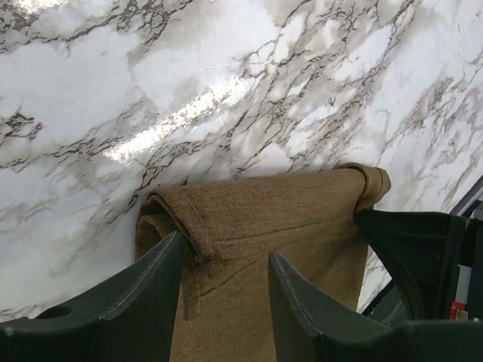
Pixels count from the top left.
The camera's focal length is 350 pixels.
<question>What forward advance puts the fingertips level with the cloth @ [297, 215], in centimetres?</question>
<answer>About 8.0 centimetres along the axis.</answer>
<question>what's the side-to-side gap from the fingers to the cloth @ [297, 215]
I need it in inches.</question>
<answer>Maybe 1.9 inches to the right.</answer>
